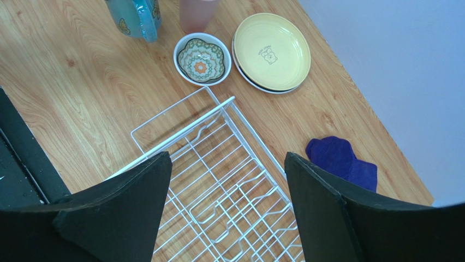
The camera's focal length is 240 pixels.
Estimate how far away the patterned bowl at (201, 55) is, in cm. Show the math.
True size ≈ 11.6 cm
Edges: (174, 59), (230, 59)
Apparent size = 230 - 174 = 56 px
Depth = focal length · true size / apparent size = 240 · 11.6 / 56 = 49.7 cm
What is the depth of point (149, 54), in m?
0.501
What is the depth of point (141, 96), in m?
0.477
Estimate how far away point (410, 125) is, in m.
0.593
